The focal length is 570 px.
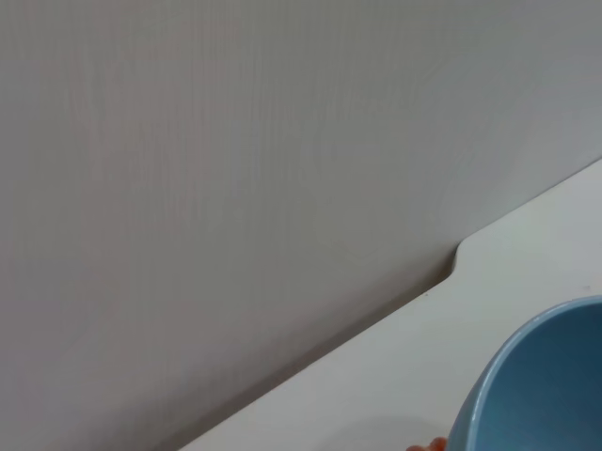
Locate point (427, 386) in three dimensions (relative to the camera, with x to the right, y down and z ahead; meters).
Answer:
(0.088, 0.106, 0.384)

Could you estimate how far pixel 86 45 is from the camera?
0.669ft

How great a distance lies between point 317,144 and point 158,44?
116 millimetres

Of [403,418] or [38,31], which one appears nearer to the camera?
[38,31]

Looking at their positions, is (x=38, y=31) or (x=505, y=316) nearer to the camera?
(x=38, y=31)

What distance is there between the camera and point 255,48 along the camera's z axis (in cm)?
25.2

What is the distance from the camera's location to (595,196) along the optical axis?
59.2 cm

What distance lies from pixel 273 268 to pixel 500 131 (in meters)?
0.23

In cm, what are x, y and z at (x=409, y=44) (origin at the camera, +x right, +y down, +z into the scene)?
(6.4, -10.3, 32.2)

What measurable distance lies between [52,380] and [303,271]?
161 mm

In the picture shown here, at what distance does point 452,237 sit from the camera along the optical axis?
499 millimetres

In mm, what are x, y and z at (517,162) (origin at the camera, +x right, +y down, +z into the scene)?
(196, -58, 508)

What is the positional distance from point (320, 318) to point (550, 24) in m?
0.27

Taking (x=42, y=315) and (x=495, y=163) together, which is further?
(x=495, y=163)

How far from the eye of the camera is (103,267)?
26.3 cm

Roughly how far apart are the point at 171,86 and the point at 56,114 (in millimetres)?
47

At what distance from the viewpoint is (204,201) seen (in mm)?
281

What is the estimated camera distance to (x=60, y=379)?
0.925 feet

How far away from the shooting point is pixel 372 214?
0.39 m

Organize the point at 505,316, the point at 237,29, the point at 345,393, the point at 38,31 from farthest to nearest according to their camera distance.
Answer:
the point at 505,316 → the point at 345,393 → the point at 237,29 → the point at 38,31

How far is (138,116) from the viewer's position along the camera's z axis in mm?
233

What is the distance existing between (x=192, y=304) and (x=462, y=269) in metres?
0.26

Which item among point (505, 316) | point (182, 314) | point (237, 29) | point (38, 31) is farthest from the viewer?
point (505, 316)
